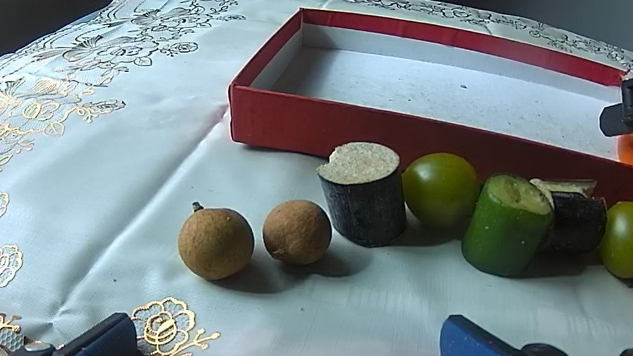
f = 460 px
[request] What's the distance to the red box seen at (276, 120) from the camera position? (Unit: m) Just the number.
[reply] 0.234
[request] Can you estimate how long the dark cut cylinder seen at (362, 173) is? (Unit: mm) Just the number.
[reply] 46
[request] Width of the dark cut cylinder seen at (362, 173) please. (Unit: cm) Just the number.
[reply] 3.2
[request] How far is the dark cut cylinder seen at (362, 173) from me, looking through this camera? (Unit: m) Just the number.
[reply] 0.183
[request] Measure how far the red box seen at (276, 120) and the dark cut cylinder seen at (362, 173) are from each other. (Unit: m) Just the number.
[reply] 0.070
